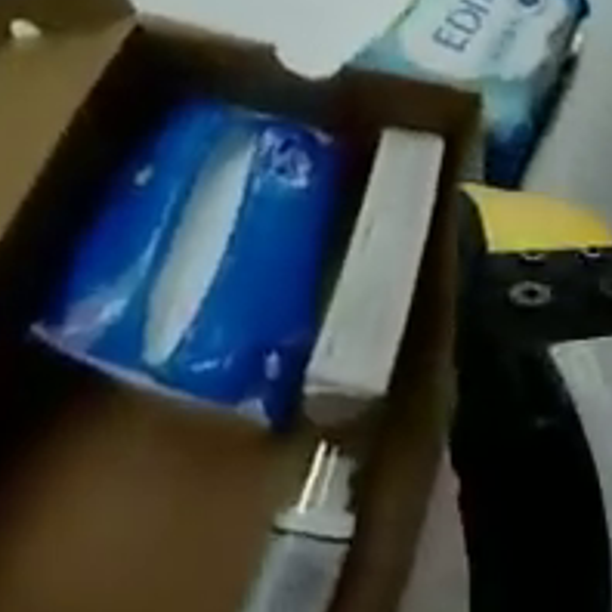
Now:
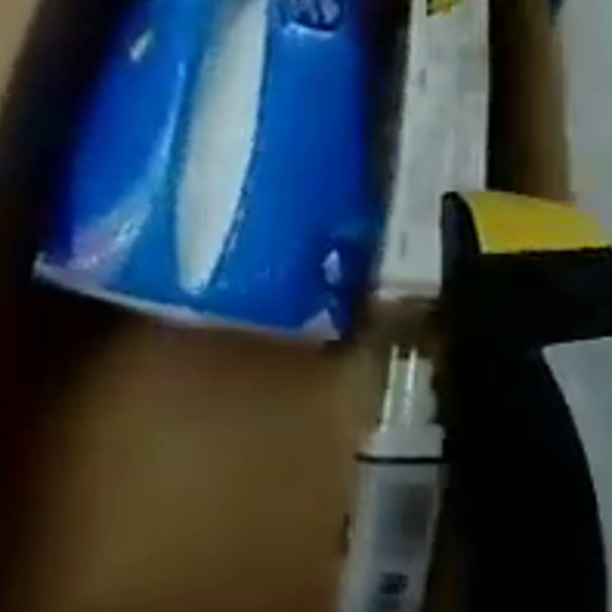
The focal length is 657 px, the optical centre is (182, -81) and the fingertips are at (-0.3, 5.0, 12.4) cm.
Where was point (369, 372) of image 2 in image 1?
[294, 464]
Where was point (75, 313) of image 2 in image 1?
[55, 380]
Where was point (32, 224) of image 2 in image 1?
[33, 299]
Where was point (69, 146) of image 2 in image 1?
[73, 243]
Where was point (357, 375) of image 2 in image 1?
[283, 465]
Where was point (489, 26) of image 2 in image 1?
[439, 193]
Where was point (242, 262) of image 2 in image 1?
[199, 348]
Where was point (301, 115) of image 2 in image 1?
[267, 243]
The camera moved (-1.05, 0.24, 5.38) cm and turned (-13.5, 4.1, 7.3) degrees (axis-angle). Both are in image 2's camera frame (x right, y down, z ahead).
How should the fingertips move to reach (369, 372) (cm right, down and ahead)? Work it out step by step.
Match in image 1: (294, 464)
Lens distortion: too large to triangulate
Estimated depth ≈ 17.6 cm
Right of the camera ≈ 6.3 cm
Down from the camera ≈ 15.3 cm
Offset = (right, down, depth) − fingertips = (6.3, 15.3, 17.6) − (-0.3, 5.0, 12.4) = (6.6, 10.3, 5.2) cm
Would the fingertips close on that exact spot? no
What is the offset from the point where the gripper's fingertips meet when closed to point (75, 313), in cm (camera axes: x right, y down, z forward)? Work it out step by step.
Match in image 1: (55, 380)
Lens distortion: too large to triangulate
Estimated depth ≈ 19.8 cm
Right of the camera ≈ -3.7 cm
Down from the camera ≈ 13.8 cm
Offset = (right, down, depth) − fingertips = (-3.7, 13.8, 19.8) − (-0.3, 5.0, 12.4) = (-3.4, 8.8, 7.4) cm
Would the fingertips close on that exact spot? no
